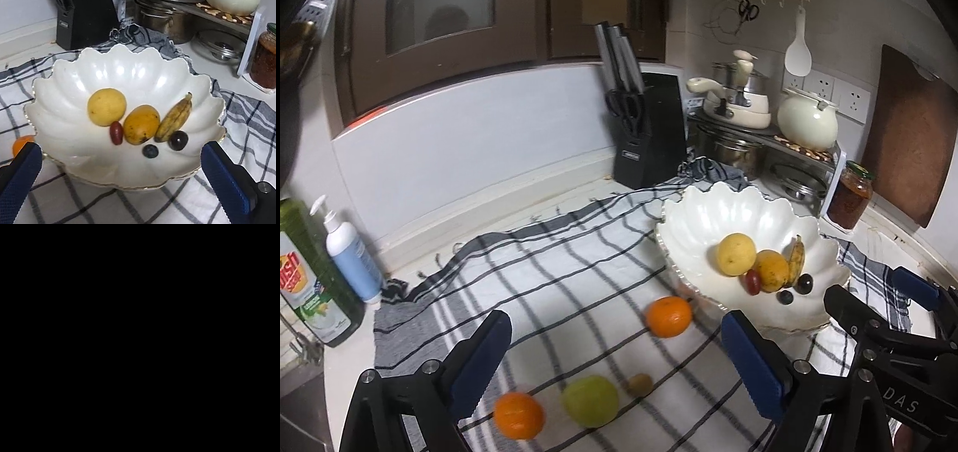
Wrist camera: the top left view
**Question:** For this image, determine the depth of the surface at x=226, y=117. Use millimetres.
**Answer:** about 361 mm

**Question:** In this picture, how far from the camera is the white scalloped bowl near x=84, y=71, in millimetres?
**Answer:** about 366 mm

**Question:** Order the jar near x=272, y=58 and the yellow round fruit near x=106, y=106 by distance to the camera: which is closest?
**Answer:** the yellow round fruit

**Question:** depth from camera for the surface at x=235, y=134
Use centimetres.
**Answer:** about 34 cm

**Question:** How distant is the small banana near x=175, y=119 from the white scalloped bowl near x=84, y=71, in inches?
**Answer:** about 7 in

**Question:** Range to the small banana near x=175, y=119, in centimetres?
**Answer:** about 31 cm

